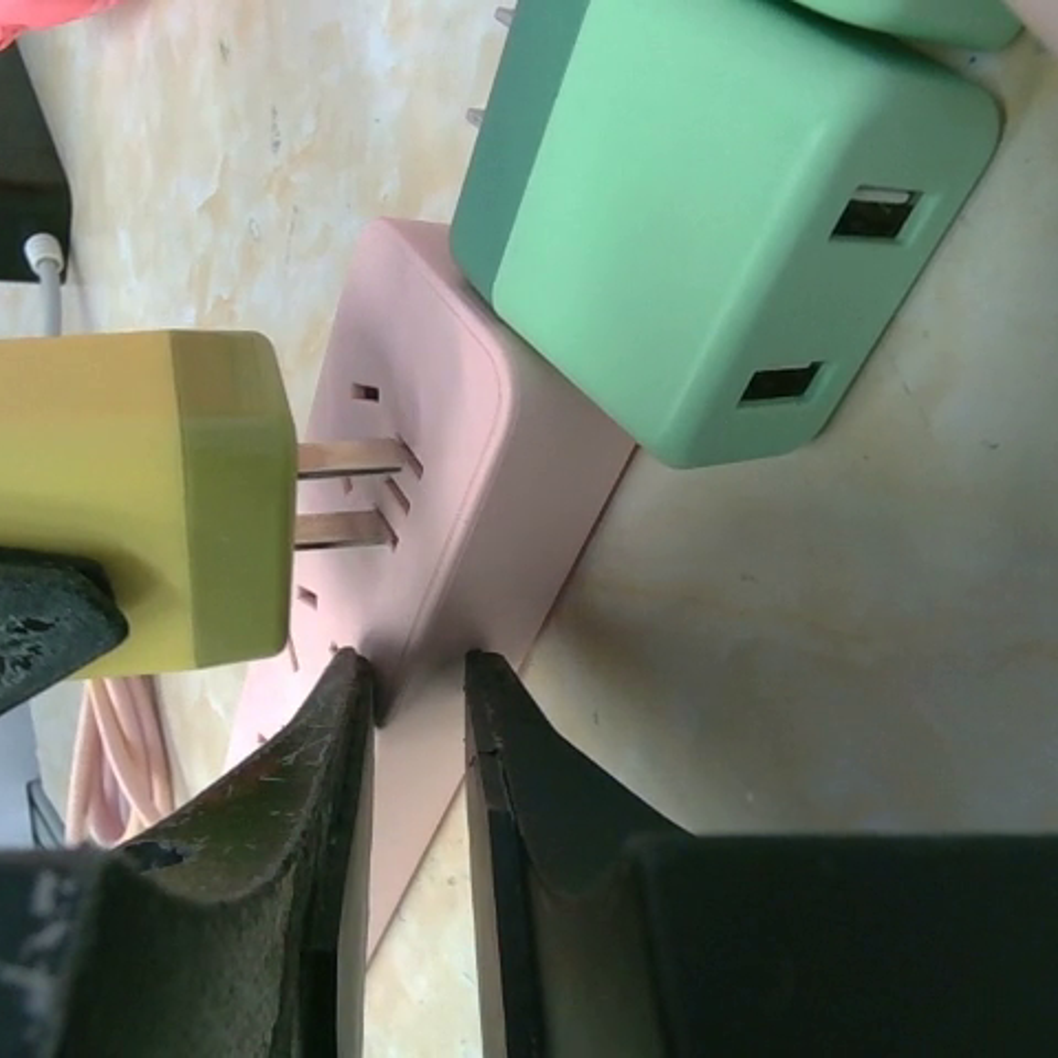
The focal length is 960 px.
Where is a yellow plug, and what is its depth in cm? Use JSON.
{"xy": [91, 446], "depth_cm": 10.1}
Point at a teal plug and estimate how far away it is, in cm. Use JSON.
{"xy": [735, 155], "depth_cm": 8.1}
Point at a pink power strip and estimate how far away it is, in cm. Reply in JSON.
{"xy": [435, 380], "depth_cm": 12.1}
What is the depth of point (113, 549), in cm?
10.8
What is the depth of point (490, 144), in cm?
10.7
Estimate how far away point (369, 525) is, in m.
0.137
